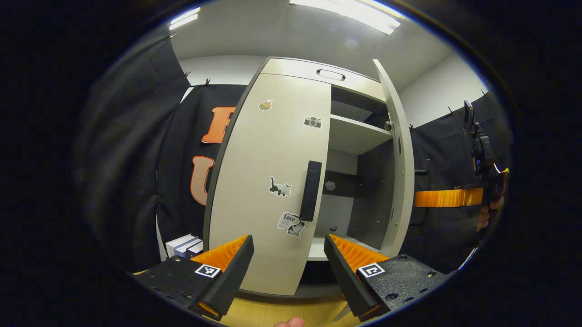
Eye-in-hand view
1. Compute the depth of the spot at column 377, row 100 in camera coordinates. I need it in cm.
roughly 43.8 cm
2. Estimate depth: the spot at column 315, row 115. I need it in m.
roughly 0.383 m
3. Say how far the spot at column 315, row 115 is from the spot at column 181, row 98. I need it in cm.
roughly 111.6 cm
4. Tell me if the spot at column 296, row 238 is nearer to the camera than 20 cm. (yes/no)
no
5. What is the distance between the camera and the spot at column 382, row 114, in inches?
roughly 18.3 in
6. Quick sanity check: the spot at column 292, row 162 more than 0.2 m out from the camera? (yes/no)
yes
